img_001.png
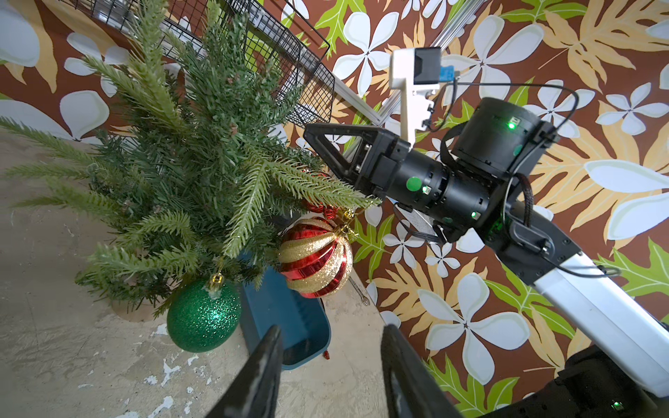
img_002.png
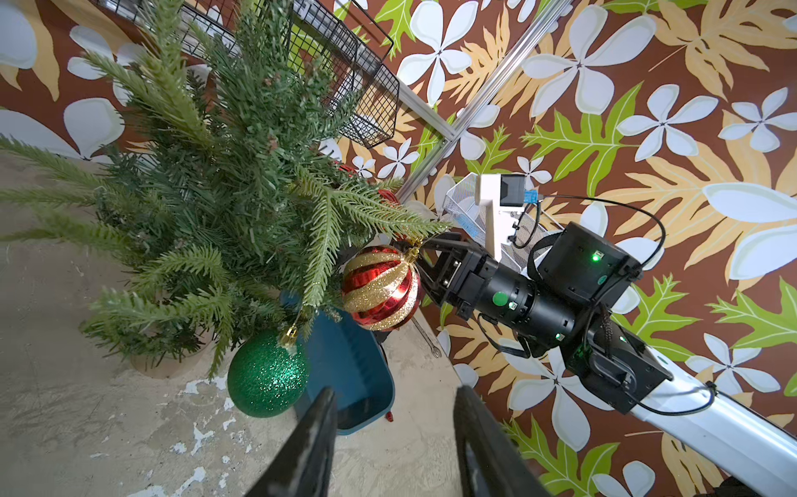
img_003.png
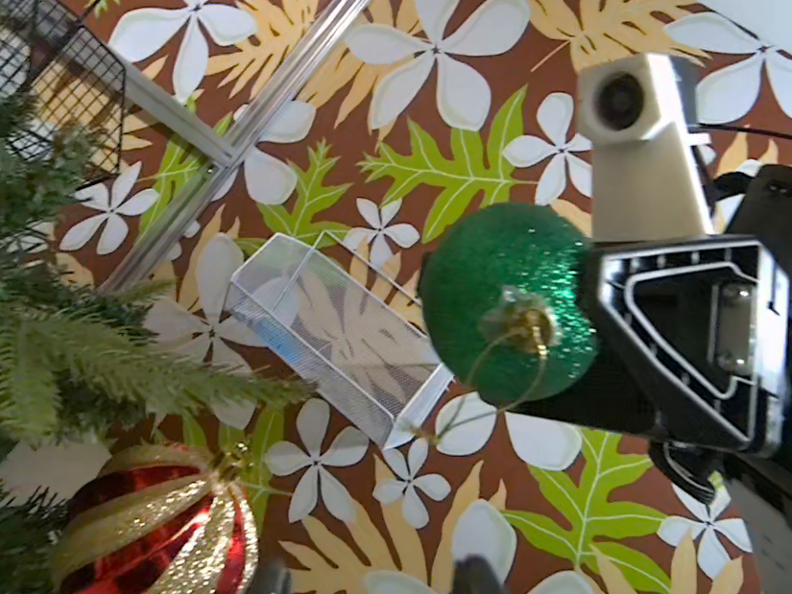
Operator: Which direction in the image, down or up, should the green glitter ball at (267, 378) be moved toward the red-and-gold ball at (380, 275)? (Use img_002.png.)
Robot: up
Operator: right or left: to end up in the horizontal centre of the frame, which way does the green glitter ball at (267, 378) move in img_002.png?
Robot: right
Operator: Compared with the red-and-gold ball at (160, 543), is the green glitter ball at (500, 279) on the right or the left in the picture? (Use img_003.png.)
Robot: right
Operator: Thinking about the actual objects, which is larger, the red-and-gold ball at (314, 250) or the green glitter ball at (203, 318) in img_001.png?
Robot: red-and-gold ball
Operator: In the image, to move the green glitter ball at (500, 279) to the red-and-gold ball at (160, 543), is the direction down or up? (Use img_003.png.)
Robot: down
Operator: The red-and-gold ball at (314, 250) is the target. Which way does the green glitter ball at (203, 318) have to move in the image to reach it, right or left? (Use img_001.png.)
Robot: right
